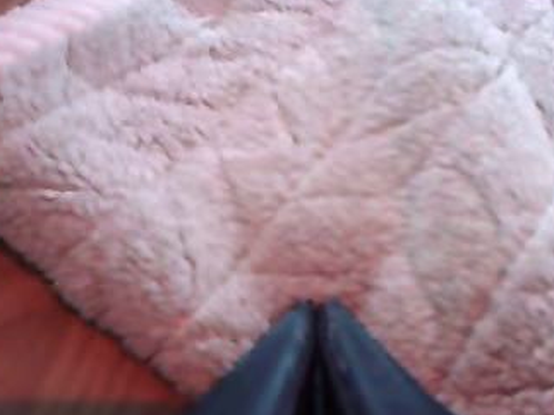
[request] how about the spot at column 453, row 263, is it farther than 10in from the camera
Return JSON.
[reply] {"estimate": false}
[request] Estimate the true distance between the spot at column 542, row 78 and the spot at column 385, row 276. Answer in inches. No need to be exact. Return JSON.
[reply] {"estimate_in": 2}
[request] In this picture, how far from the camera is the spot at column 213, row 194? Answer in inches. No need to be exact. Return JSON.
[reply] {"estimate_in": 5}
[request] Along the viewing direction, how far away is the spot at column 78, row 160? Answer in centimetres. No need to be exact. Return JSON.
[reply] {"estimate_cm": 13}
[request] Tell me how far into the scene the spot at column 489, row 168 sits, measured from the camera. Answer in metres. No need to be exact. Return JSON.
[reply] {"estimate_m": 0.14}
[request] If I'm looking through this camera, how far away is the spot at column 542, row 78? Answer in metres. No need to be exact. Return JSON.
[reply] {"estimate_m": 0.16}
